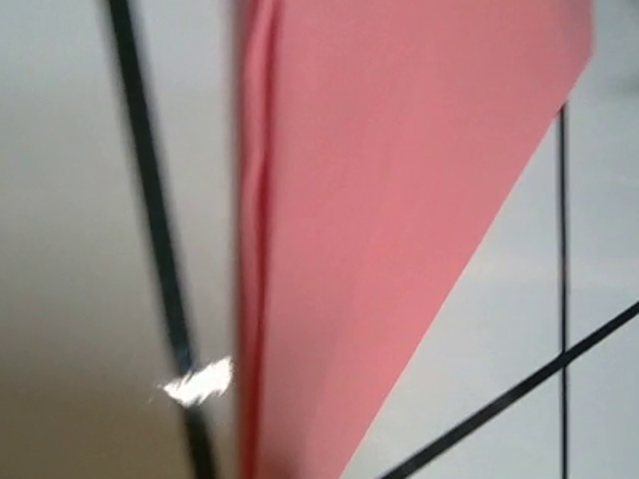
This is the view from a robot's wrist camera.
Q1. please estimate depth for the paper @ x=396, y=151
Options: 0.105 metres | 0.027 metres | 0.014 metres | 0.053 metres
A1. 0.105 metres

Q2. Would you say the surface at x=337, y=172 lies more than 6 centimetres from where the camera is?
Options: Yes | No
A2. Yes

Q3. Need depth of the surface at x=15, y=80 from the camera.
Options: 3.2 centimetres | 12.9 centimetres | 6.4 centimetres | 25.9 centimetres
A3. 6.4 centimetres

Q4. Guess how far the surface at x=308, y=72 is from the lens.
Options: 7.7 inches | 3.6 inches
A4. 3.6 inches

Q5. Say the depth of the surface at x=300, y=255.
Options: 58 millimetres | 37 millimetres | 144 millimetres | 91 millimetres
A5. 91 millimetres

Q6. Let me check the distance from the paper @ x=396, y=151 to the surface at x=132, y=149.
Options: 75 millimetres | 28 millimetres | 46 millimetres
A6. 46 millimetres

